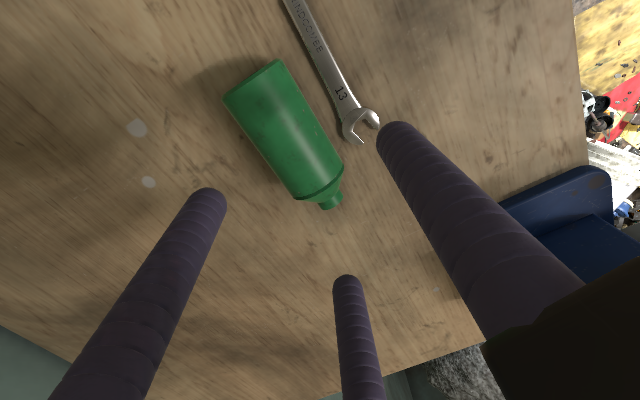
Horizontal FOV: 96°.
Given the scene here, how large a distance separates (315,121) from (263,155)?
43mm

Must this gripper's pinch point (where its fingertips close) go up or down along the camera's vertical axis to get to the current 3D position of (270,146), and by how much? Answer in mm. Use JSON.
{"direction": "up", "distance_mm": 40}

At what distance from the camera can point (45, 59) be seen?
0.197m

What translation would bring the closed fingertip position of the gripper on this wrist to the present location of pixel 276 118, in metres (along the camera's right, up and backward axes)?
(-0.025, 0.056, -0.037)

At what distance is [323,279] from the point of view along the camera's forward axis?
0.312m

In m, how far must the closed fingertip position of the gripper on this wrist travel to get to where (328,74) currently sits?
0.114

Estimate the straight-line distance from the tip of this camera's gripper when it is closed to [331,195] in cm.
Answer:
7.9

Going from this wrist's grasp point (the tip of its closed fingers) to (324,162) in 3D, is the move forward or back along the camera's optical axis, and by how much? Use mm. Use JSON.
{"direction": "forward", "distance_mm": 58}

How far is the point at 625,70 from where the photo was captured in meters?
1.056

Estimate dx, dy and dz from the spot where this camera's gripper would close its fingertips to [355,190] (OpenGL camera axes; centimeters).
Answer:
(3.4, 1.4, -11.7)

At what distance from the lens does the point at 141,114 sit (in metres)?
0.218

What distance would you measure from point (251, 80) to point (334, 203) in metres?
0.106

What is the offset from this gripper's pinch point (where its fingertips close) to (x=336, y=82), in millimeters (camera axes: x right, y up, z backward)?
(14, 90, -66)

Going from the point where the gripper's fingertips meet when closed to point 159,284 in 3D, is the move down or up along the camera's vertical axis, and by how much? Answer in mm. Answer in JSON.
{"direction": "down", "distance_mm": 18}

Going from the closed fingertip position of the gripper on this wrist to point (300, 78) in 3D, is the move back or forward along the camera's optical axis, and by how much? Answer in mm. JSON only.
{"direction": "forward", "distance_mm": 69}

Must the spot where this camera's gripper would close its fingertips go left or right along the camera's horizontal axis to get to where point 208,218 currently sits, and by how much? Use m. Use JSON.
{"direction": "left", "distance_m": 0.041}

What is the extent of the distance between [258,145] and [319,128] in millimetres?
43

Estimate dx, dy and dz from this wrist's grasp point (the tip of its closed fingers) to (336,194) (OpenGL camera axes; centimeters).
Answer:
(1.5, 1.0, -8.4)

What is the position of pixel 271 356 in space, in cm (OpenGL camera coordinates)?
(-6.4, -20.6, -37.8)

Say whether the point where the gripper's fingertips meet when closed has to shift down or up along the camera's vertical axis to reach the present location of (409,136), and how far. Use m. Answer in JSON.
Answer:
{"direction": "up", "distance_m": 0.027}
